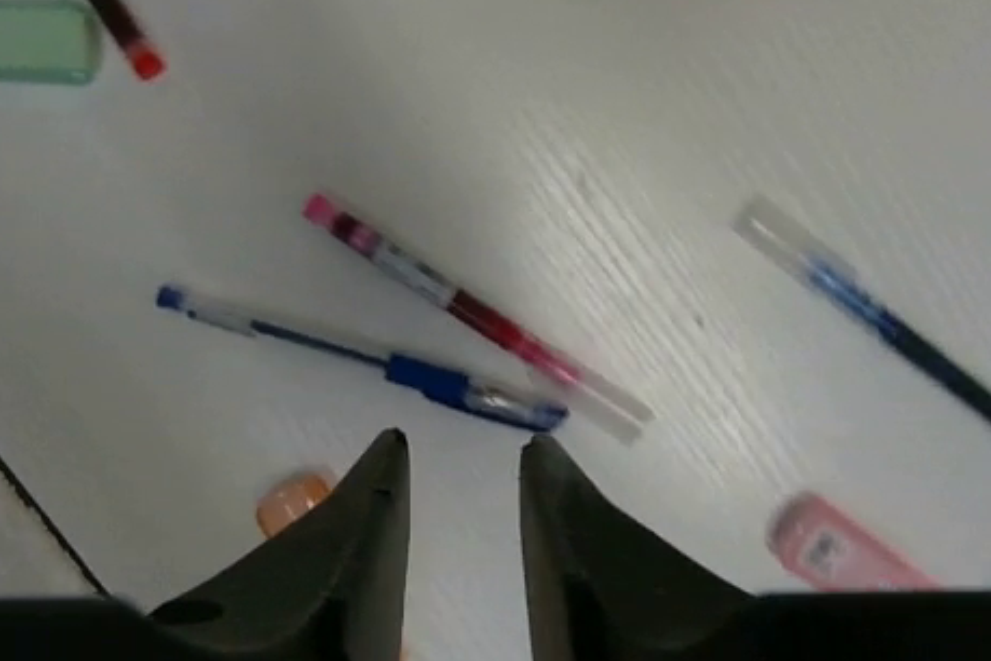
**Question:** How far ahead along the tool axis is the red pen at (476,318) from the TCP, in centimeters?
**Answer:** 11.5

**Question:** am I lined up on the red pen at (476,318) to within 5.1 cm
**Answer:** no

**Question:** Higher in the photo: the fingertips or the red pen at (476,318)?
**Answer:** the red pen at (476,318)

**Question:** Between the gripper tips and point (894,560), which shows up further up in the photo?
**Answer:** the gripper tips

